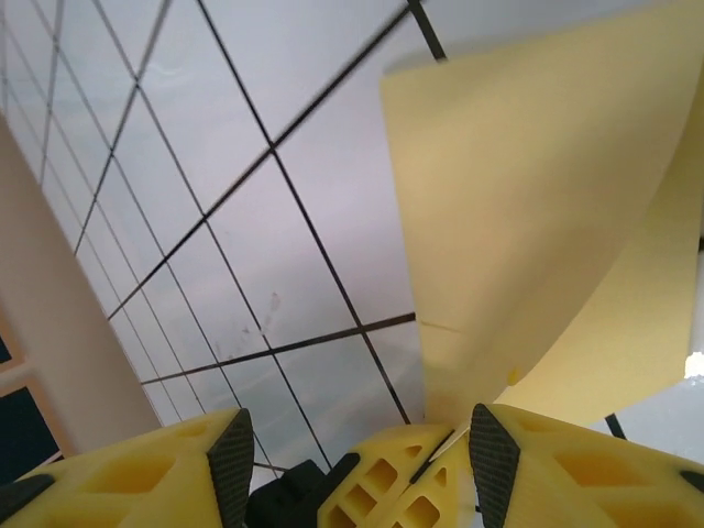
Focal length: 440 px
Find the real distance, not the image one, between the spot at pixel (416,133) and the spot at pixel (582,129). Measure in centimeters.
5.5
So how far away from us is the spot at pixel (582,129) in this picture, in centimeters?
11.8
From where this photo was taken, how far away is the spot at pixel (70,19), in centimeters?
32.1
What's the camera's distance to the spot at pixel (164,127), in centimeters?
28.3
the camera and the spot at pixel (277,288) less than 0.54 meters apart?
yes
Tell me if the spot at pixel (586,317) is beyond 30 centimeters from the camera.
no
